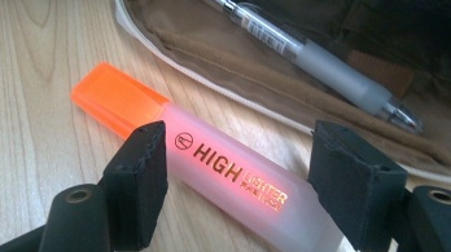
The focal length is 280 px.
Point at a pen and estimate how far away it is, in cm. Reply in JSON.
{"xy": [359, 89], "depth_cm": 11.8}
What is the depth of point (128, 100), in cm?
12.0
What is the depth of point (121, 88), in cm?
12.2
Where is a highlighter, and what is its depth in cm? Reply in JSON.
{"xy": [259, 193], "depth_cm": 10.1}
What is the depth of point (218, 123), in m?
0.127
